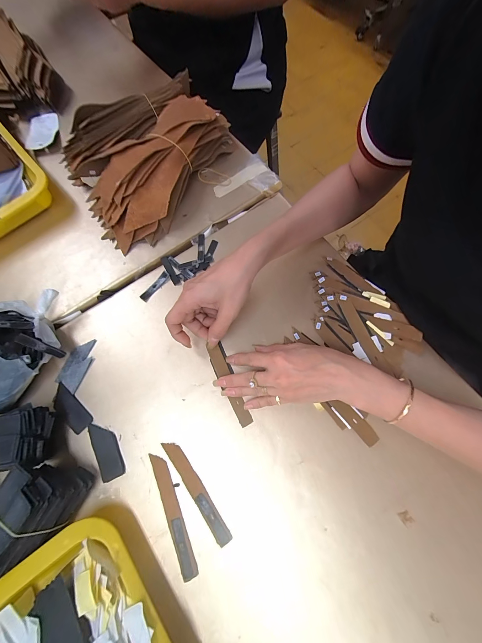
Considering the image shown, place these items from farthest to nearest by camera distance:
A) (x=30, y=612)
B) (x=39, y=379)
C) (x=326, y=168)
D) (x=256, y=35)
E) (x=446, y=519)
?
(x=326, y=168)
(x=256, y=35)
(x=39, y=379)
(x=446, y=519)
(x=30, y=612)

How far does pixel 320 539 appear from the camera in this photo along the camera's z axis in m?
0.28

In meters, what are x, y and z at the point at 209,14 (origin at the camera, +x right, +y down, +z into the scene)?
(-0.062, -0.601, 0.503)

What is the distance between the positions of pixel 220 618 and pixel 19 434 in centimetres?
27.6

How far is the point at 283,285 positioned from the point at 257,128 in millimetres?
518

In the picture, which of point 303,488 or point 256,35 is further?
point 256,35

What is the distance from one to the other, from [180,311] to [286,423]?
0.606 feet

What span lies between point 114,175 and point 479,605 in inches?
26.18

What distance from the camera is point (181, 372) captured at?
0.34 metres

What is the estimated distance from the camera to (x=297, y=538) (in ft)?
0.91

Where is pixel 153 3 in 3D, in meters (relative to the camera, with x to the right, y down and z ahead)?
(-0.157, -0.572, 0.462)

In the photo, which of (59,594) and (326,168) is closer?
(59,594)

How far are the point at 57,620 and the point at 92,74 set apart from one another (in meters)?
0.88

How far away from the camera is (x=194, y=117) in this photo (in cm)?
37.3

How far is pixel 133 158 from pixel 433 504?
0.58 meters

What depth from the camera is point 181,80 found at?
42.6cm

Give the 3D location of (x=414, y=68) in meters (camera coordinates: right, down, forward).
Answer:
(0.135, -0.195, 0.199)

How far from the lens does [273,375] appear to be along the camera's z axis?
0.928ft

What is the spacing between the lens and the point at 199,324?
1.095 ft

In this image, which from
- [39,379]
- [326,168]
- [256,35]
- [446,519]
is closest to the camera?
[446,519]

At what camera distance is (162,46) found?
571mm

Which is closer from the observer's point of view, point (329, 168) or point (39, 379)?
point (39, 379)

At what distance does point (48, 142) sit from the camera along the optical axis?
1.519ft
